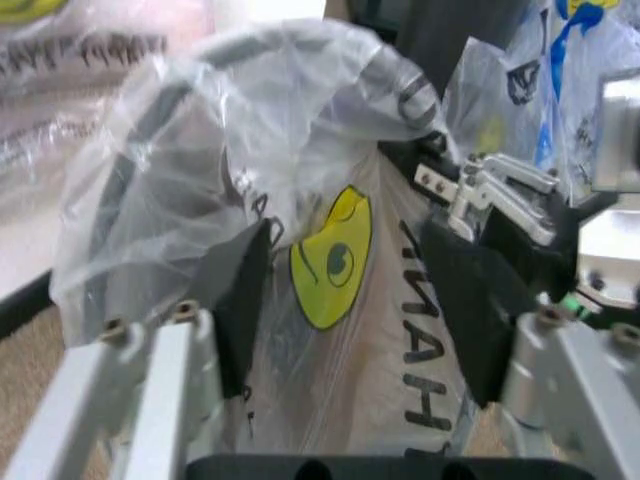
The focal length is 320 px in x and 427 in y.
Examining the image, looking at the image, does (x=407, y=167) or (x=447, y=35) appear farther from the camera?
(x=447, y=35)

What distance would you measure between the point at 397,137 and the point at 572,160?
56.6cm

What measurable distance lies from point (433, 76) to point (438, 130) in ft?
1.768

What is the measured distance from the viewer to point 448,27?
25.30 inches

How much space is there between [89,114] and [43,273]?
247mm

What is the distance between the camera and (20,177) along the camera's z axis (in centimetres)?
32.4

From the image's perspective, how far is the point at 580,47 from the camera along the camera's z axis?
0.583 metres

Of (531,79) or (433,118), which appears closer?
(433,118)

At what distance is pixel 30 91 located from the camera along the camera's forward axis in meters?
0.303

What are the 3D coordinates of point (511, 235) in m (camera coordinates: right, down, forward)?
(0.106, -0.001, 0.178)

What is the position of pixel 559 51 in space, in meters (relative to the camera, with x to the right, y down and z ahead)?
(0.439, -0.256, 0.592)

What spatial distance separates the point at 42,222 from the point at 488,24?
0.774 m

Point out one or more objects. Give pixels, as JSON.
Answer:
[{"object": "garbage bag", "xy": [299, 200]}]

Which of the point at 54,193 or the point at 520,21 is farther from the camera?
the point at 520,21

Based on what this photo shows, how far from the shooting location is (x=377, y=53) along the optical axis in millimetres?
191

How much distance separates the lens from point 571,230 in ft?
0.563

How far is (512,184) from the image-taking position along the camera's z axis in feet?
0.652

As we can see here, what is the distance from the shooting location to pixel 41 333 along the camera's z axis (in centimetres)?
47.7
